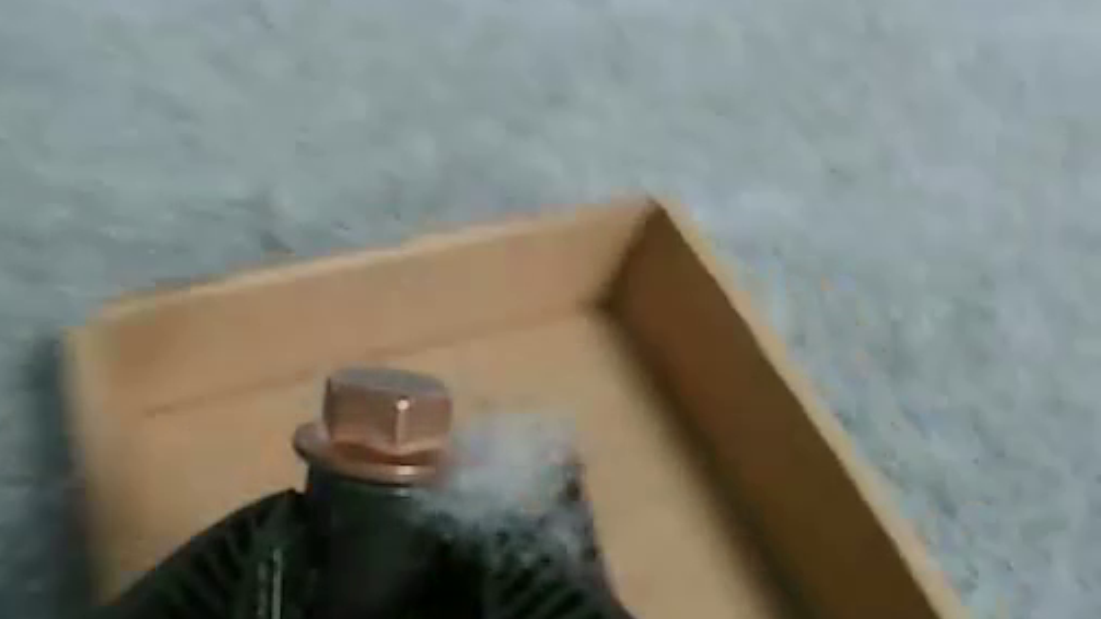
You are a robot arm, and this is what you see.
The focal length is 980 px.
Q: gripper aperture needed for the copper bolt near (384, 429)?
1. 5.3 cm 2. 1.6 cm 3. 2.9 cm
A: 2
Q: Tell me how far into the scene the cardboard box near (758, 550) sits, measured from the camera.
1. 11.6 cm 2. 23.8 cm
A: 2
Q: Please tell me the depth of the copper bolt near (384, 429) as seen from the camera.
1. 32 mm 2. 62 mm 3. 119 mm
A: 3
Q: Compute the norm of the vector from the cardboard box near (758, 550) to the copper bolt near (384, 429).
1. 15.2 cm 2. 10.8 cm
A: 1
